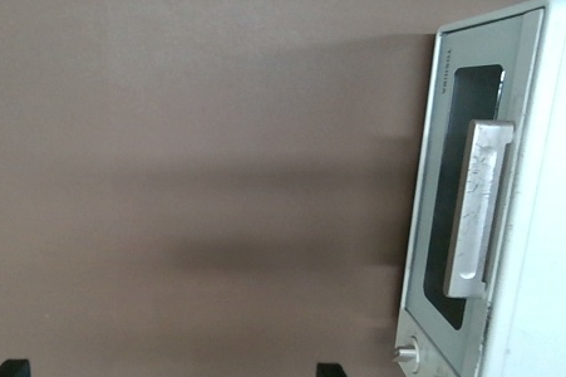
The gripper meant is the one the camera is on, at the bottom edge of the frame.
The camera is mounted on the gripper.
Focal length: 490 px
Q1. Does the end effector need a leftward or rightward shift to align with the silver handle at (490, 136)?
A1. right

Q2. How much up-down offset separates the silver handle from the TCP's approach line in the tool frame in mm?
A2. up by 72 mm

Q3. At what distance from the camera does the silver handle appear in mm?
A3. 339 mm

